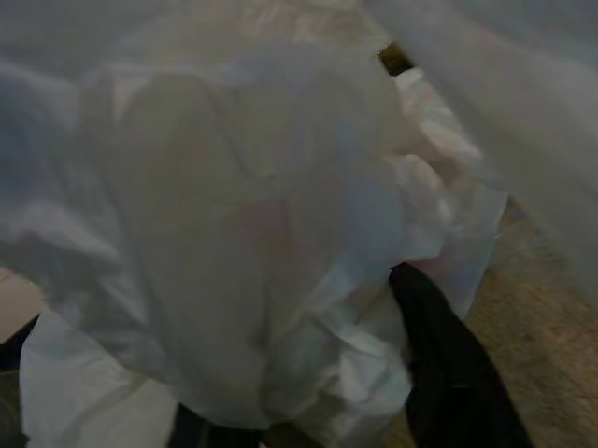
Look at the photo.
Let me know the depth of point x=402, y=144. 4.6 inches
How much distance separates the camera from point x=463, y=382? 2.7 inches
How far is it from point x=463, y=382 over to point x=533, y=389? 2.3 inches
What's the camera's distance to point x=402, y=370? 3.0 inches
whats closer to the camera point x=348, y=428 or point x=533, y=389 Point x=348, y=428
Looking at this photo, is point x=97, y=395 or point x=323, y=322 farther from where the picture was taken? Point x=97, y=395
